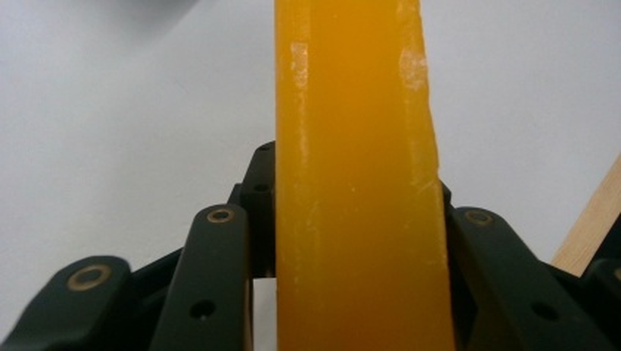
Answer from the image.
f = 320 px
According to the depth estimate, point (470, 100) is 18.5 cm from the camera.
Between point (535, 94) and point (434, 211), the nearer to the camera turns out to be point (434, 211).
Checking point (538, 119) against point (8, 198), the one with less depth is point (8, 198).
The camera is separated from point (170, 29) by 17.9 cm.
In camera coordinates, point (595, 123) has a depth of 19.0 cm.
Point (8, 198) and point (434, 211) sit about 19.9 cm from each other.
